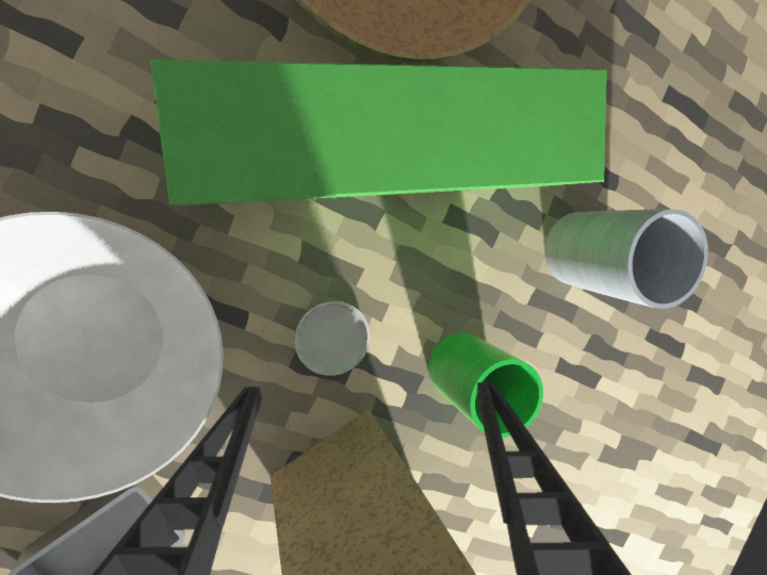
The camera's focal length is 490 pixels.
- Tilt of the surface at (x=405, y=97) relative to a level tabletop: 0°
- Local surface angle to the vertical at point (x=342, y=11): 51°
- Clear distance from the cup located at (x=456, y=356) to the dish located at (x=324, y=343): 5 centimeters
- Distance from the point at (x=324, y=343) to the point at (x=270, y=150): 15 centimeters
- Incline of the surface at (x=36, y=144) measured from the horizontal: 0°
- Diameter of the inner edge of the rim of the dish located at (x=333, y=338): 5 centimeters
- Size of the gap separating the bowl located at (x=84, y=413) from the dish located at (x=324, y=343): 6 centimeters
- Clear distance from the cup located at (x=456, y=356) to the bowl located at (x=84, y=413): 15 centimeters
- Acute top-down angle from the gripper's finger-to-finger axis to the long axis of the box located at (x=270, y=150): 1°
